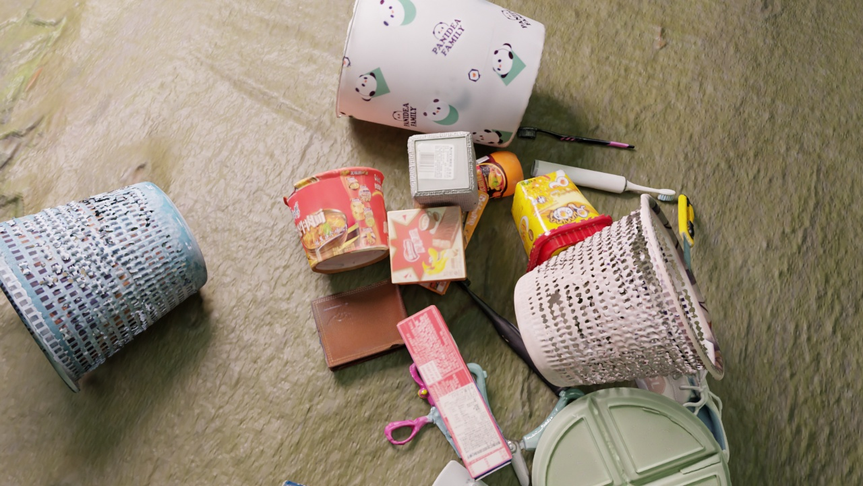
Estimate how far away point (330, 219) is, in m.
0.773
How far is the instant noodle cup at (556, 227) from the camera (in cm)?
86.5
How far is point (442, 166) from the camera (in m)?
0.749
